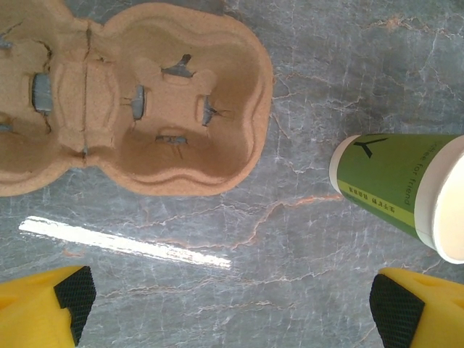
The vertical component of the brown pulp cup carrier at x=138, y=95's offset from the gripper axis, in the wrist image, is 3.7 cm up.
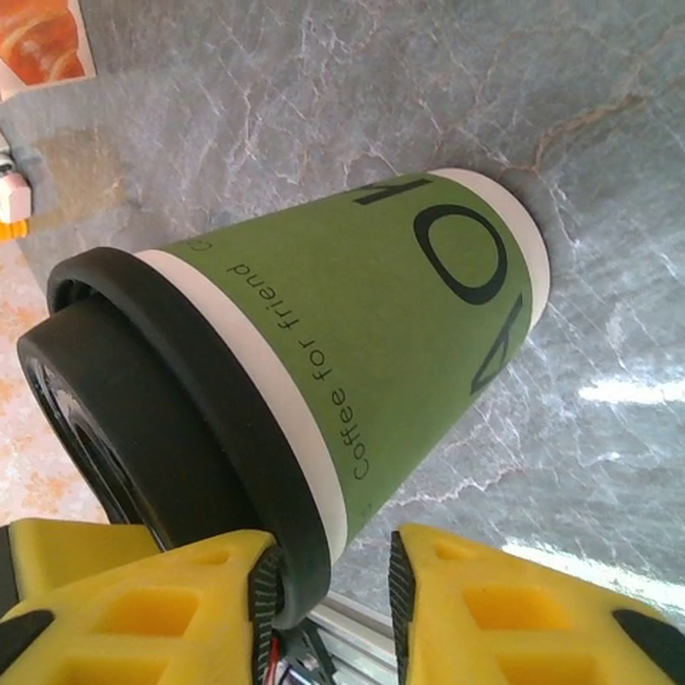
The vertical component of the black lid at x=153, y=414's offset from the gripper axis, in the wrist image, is 2.3 cm up.
